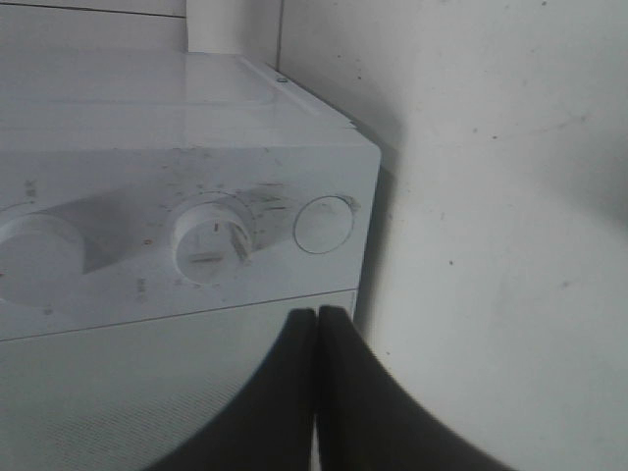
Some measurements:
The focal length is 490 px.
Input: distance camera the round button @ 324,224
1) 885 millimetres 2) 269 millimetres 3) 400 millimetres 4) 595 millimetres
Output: 2
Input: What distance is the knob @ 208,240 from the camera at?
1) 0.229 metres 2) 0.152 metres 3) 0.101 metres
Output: 1
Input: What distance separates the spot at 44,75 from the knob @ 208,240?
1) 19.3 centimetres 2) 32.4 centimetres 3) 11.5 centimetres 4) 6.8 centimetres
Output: 1
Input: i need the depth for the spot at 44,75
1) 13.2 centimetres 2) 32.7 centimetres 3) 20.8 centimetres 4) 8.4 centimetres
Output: 2
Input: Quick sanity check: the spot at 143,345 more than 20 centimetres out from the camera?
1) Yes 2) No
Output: 1
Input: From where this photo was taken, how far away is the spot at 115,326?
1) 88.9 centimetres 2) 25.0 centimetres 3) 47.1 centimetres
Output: 2
